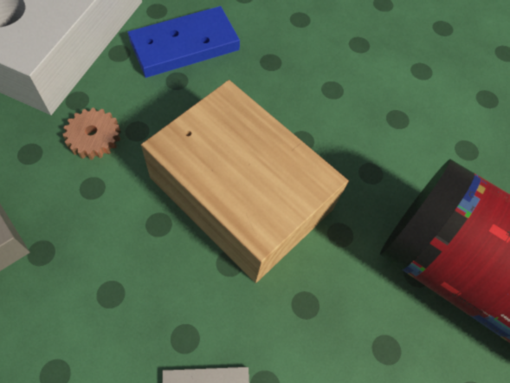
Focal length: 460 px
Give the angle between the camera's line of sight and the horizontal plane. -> 63°
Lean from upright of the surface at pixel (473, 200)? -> 89°
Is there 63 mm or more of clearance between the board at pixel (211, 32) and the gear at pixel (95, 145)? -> no
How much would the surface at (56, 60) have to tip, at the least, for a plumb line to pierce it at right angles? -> 90°
